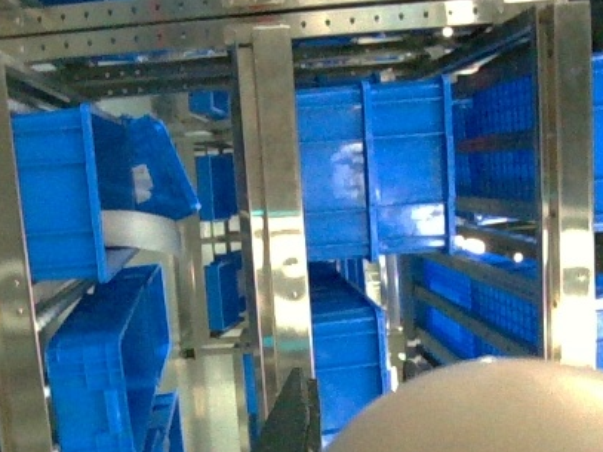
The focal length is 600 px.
<question>Which one is more distant from the lens: pixel (x=70, y=322) or pixel (x=95, y=196)? Answer in a sentence.</question>
<answer>My answer is pixel (x=70, y=322).</answer>
<question>What is the distance between the camera and pixel (x=73, y=208)? No need to be exact. Answer in a sentence.</question>
<answer>I'd say 1165 millimetres.</answer>
<question>How far is it from pixel (x=100, y=380) over to pixel (x=73, y=208)? No need to be exact. Answer in a sentence.</question>
<answer>They're about 391 millimetres apart.</answer>
